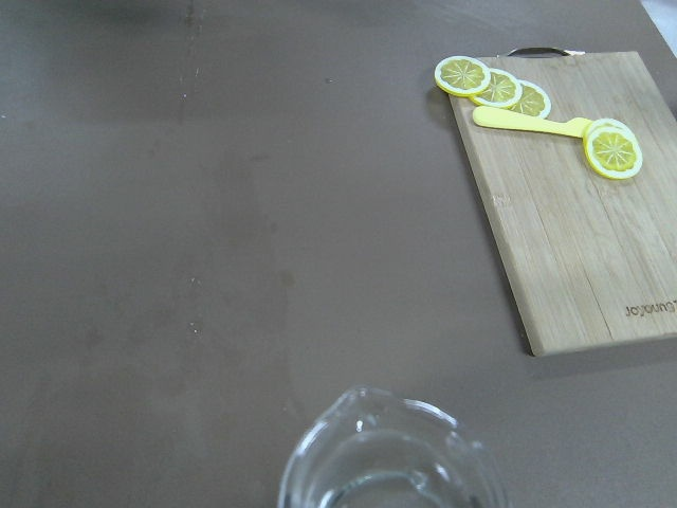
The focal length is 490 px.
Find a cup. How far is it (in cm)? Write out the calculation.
Pixel: (382, 450)
Opposite edges: (296, 447), (483, 447)
Apparent size = 483 − 296 = 187 px
Physical size ≈ 14.2 cm
Distance from the camera = focal length × physical size ÷ apparent size = 490 × 14.2 ÷ 187 = 37.2 cm
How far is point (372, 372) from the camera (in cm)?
39.1
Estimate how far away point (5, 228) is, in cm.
41.5
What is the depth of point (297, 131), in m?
0.492
